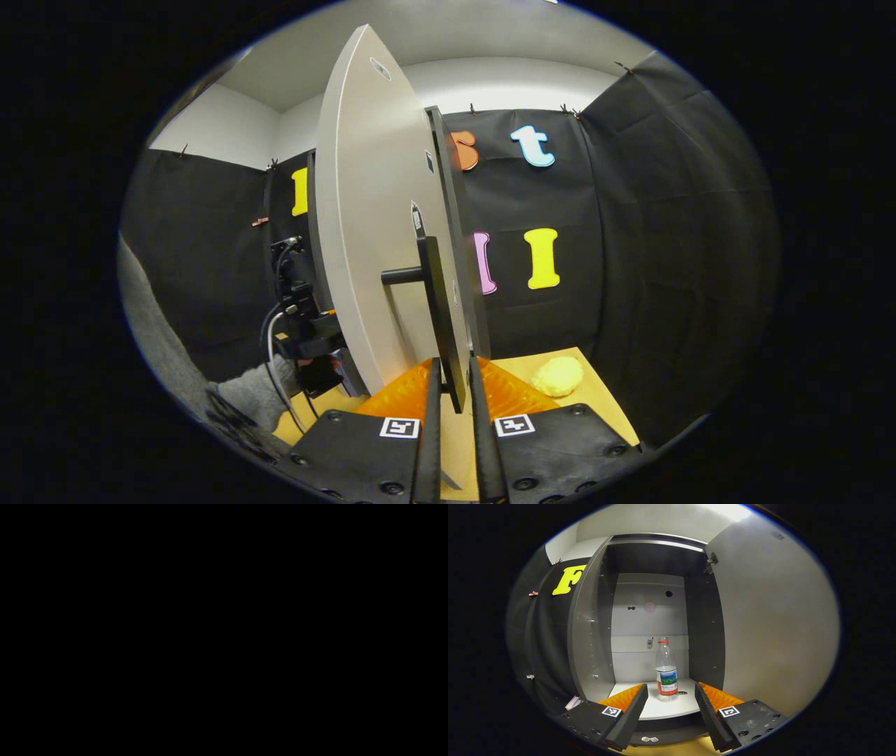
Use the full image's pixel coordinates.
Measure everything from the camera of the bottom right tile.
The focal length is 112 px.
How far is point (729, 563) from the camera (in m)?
0.214
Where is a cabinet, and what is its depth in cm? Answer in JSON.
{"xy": [595, 637], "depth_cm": 25.9}
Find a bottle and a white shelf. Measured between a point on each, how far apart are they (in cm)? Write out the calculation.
Bottle: pixel (666, 670), depth ≈ 28.9 cm
White shelf: pixel (665, 707), depth ≈ 25.2 cm
Difference in the image plane ≈ 12.3 cm
Depth difference = 28.9 − 25.2 = 3.7 cm
Total distance = √(difference in the image plane² + depth difference²) = √(12.3² + 3.7²) = 12.8 cm
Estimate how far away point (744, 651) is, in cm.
20.2
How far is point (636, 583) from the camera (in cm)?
48.3
